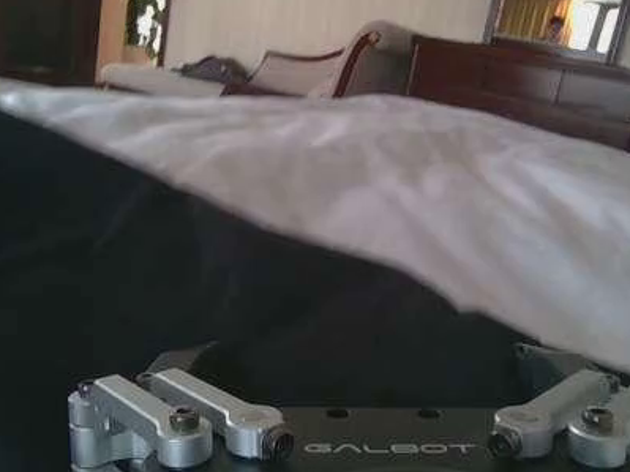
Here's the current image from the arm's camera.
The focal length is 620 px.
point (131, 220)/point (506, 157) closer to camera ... Point (131, 220)
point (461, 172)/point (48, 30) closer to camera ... Point (461, 172)
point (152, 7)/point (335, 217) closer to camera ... Point (335, 217)
